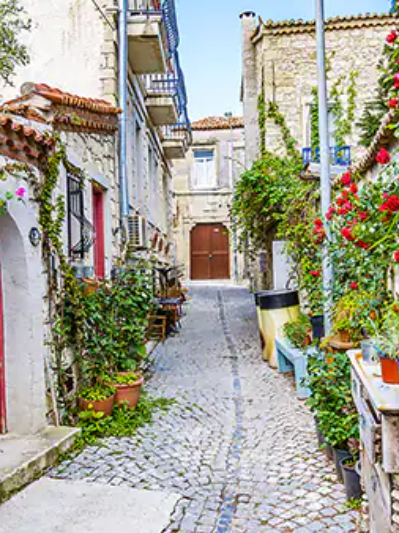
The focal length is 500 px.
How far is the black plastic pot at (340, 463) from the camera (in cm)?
388.2
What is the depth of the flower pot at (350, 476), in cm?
359.0
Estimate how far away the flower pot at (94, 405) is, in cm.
548.8
